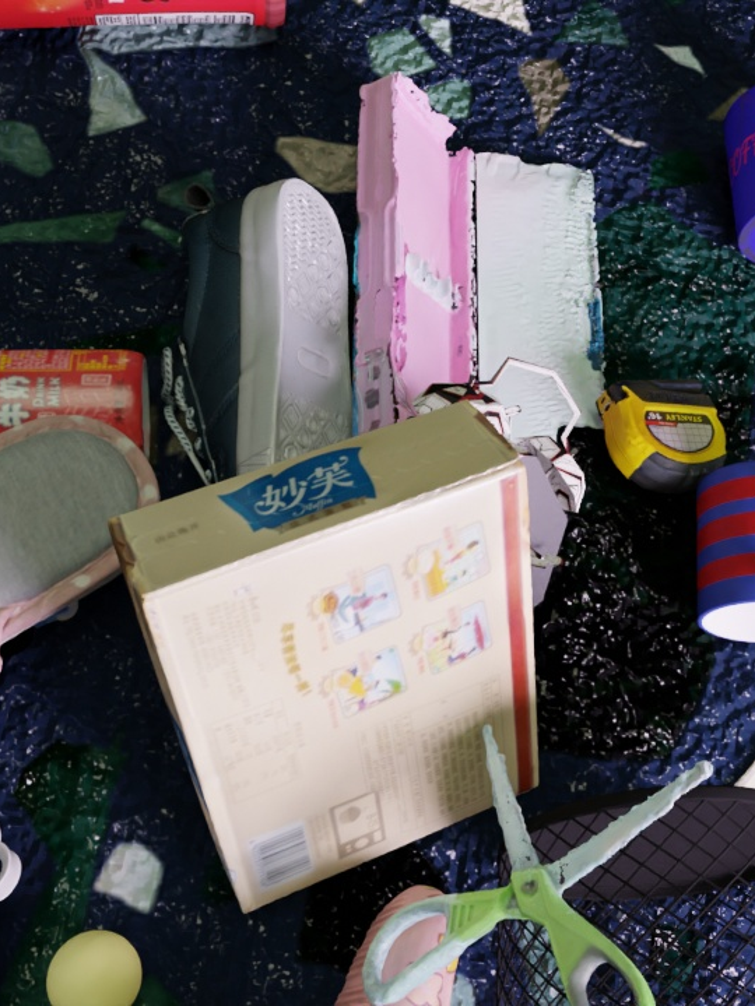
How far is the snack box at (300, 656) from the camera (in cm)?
54.9
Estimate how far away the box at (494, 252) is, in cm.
71.5
